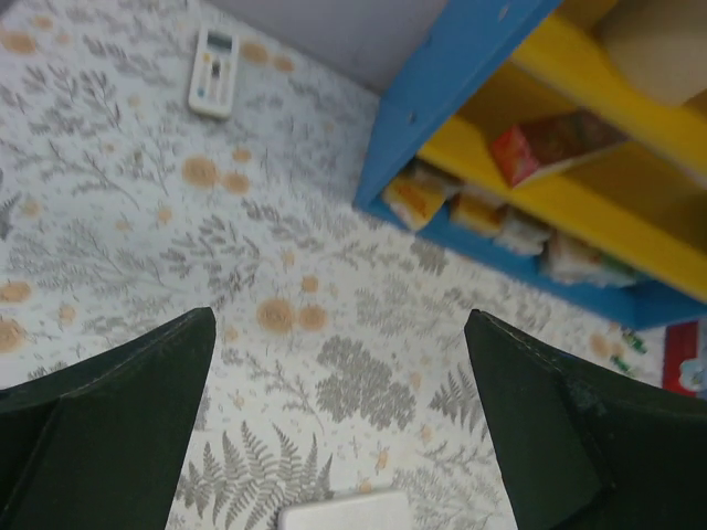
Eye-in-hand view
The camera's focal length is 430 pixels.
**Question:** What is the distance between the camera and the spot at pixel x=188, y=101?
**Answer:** About 50.4 centimetres.

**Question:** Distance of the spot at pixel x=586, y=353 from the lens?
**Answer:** That's 63.0 centimetres.

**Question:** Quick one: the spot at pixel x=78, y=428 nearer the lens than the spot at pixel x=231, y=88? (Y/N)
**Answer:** Y

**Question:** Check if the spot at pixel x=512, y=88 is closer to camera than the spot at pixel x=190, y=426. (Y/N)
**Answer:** N

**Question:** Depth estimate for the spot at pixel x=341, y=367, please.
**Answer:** Estimated at 47.2 centimetres.

